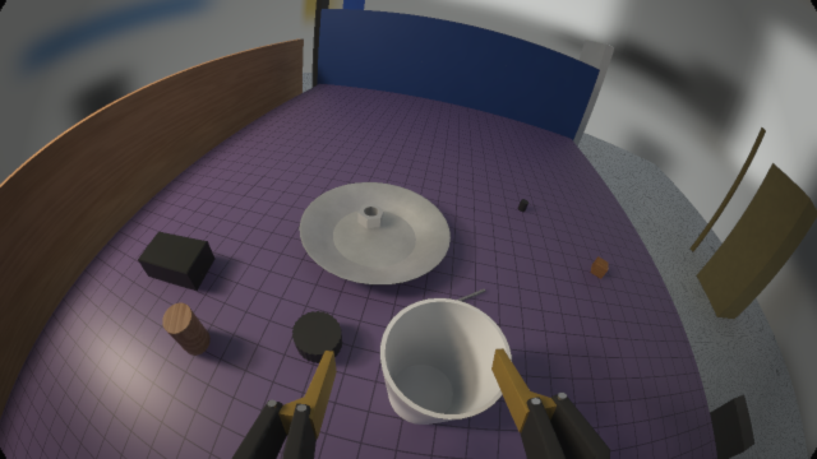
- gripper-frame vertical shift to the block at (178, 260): Up 24mm.
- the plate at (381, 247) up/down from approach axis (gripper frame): Up 12mm.
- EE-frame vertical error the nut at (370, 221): Up 43mm.
